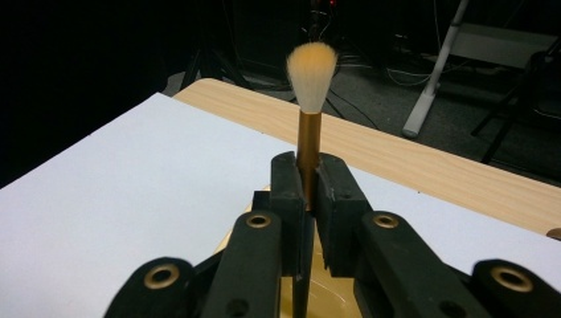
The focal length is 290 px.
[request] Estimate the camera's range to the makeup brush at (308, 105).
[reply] 3 inches
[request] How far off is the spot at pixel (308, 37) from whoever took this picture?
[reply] 65 inches
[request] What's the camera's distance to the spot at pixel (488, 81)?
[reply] 65 inches
